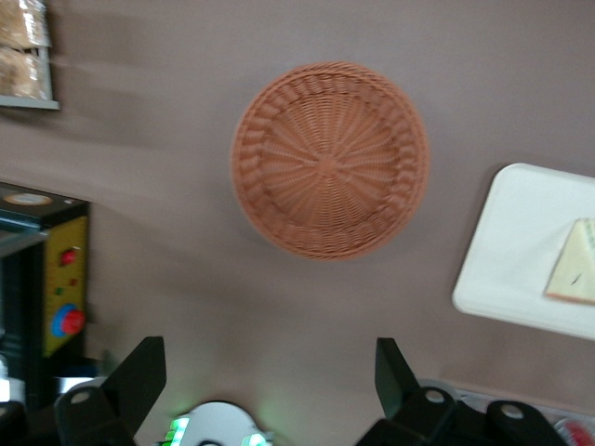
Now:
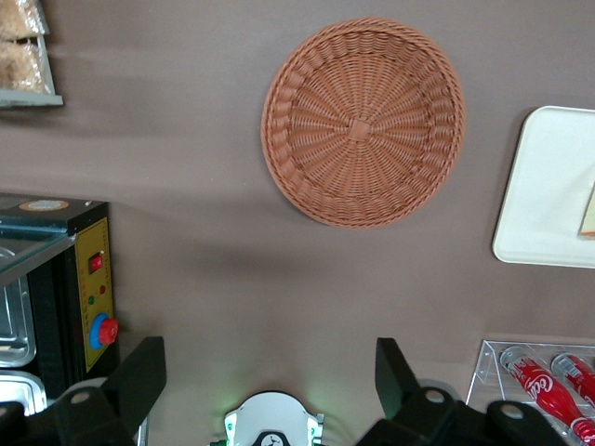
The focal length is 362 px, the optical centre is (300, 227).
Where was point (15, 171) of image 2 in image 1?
[11, 163]
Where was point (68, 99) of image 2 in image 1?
[64, 105]
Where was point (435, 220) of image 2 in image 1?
[397, 260]
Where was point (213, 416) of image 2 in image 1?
[165, 417]
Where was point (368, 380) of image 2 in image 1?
[318, 406]
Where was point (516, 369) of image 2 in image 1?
hidden
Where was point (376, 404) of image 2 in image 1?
[323, 430]
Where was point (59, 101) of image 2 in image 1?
[56, 106]
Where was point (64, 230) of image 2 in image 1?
[36, 226]
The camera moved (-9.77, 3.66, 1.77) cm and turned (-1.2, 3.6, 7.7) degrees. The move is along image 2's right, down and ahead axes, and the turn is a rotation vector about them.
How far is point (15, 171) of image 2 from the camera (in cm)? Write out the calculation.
Same point in image 1: (11, 163)
Lens distortion: small
With the camera's turn undone = (11, 163) rotated by (1.2, -3.6, -7.7) degrees = (-36, 195)
Parallax in x = -36 − 15 = -51 px
Pixels from centre = -36 − 300 = -336 px
Depth = (focal length × move right − pixels from centre × move ahead) / parallax = (362 × (-9.77) − (-336) × 1.77) / (-51) = (-3536.74 − (-594.72)) / (-51) = -2942.02 / (-51) = 57.7 cm
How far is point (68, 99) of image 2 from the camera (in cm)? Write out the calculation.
Same point in image 1: (64, 105)
Lens distortion: small
With the camera's turn undone = (64, 105) rotated by (1.2, -3.6, -7.7) degrees = (13, 127)
Parallax in x = 13 − 68 = -55 px
Pixels from centre = 13 − 300 = -287 px
Depth = (focal length × move right − pixels from centre × move ahead) / parallax = (362 × (-9.77) − (-287) × 1.77) / (-55) = (-3536.74 − (-507.99)) / (-55) = -3028.75 / (-55) = 55.1 cm
